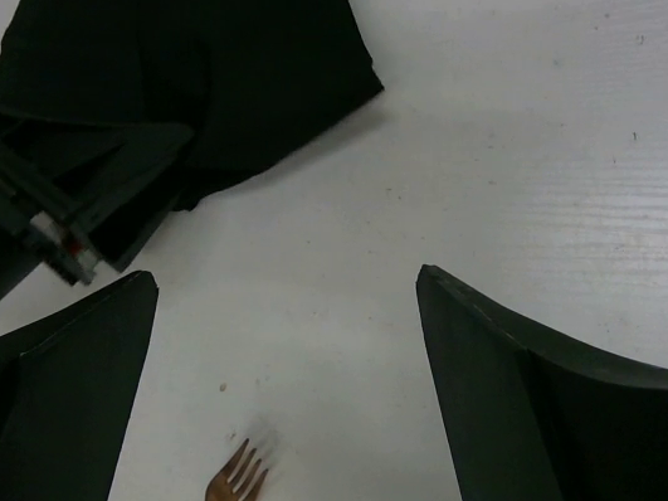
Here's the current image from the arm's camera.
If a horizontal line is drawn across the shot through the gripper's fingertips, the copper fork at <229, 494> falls below it.
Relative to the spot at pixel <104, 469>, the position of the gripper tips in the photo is higher.
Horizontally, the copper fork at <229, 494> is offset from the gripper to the left.
